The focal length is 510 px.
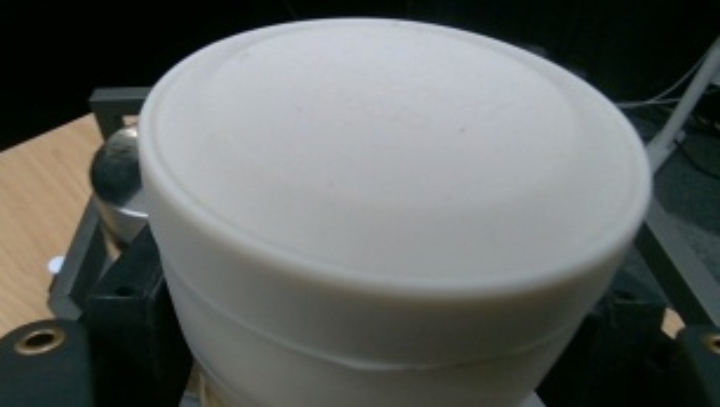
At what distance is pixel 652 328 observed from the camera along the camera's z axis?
0.07 meters

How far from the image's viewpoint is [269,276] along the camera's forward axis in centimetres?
4.6

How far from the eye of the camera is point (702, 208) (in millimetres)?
1565

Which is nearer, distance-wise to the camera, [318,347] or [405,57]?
[318,347]

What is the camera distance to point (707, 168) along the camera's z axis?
1712mm

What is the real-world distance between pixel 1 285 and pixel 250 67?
0.33 metres

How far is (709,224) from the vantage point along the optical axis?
1510mm

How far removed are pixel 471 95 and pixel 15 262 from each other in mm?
361

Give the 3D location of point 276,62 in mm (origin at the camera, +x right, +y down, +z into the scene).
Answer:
(-11, -19, 67)

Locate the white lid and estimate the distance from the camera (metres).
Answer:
(396, 217), 0.050 metres

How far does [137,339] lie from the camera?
66mm

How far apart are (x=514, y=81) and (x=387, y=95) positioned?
18mm

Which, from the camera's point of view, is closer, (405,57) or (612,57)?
(405,57)

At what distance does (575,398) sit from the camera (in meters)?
0.07

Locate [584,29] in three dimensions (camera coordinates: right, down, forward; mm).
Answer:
(782, -612, 1887)

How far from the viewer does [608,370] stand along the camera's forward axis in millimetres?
73

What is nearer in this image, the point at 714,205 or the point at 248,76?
the point at 248,76

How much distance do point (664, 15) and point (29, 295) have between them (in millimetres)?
1989
